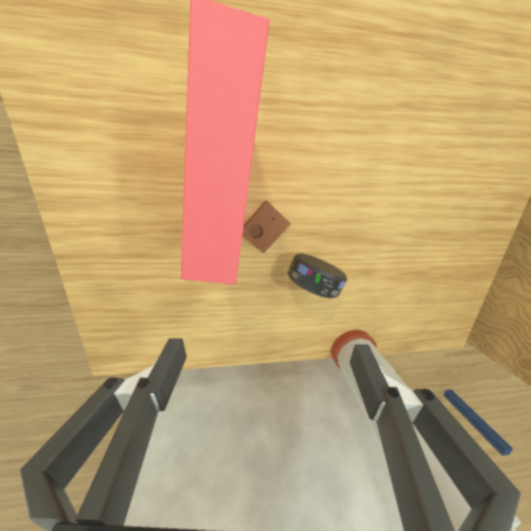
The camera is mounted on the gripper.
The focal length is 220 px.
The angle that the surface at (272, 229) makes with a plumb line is 90°.
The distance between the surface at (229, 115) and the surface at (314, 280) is 21.6 cm.
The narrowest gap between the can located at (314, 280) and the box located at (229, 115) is 9.1 cm.
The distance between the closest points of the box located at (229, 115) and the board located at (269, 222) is 0.6 cm.
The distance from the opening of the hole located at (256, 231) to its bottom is 0.8 cm.
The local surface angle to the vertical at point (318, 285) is 73°.
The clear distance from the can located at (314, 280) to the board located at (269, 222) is 3.6 cm.
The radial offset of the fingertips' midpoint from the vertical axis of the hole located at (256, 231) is 2.5 cm.
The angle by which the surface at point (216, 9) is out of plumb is 89°.
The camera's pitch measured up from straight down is 22°.
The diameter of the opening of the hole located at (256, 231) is 2.2 cm.
